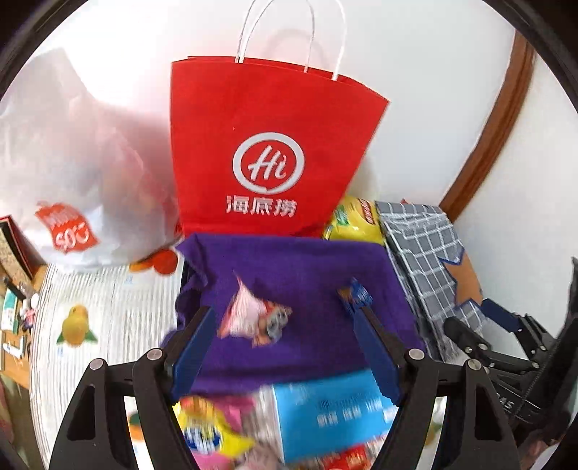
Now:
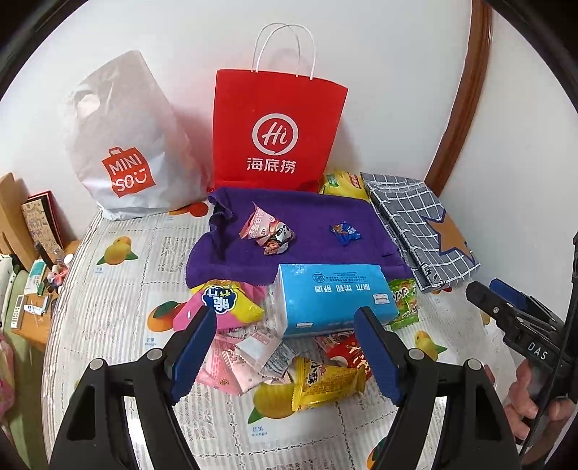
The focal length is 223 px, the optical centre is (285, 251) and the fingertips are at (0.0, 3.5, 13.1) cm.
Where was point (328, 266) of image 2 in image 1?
[334, 382]
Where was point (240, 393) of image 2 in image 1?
out of view
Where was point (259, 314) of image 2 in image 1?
[250, 445]
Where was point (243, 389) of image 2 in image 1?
out of view
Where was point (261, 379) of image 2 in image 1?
out of view
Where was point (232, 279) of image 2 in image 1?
[214, 397]
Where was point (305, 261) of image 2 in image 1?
[305, 361]
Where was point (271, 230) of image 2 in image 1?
[261, 324]
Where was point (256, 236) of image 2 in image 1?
[240, 335]
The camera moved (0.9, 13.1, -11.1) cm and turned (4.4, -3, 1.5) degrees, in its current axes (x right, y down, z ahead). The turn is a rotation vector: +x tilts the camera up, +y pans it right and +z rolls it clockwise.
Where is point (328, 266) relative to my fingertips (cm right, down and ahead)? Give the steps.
In image 1: (334, 382)
Lens distortion: too large to triangulate
Depth by eye ≈ 29.2 cm
Right of the camera = (x - centre x) · depth / focal length = (328 - 285) · 29.2 / 223 = 5.6 cm
Down from the camera = (y - centre y) · depth / focal length = (266 - 251) · 29.2 / 223 = 2.0 cm
From the fingertips = (right, down, depth) - fingertips = (5.6, 2.0, 29.2) - (0.0, 3.5, 13.1) = (5.6, -1.5, 16.1) cm
Between the fingers? no
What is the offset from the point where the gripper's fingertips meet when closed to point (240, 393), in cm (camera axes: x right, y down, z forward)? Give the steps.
In image 1: out of view, so can't triangulate
Depth by eye ≈ 19.8 cm
Right of the camera ≈ -4.8 cm
Down from the camera ≈ 15.0 cm
From the fingertips = (right, down, depth) - fingertips = (-4.8, 15.0, 19.8) - (0.0, 3.5, 13.1) = (-4.8, 11.5, 6.7) cm
Between the fingers? no
